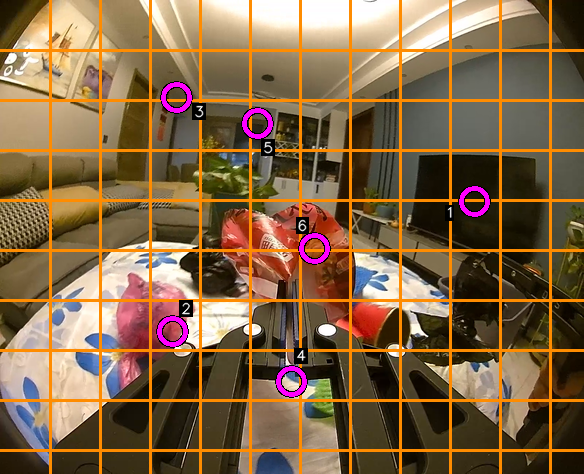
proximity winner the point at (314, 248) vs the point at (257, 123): The point at (314, 248)
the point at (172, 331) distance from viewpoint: 189 millimetres
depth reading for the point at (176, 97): 3481 millimetres
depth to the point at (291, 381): 201 millimetres
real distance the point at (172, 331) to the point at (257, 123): 5241 millimetres
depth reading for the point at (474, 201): 1412 millimetres
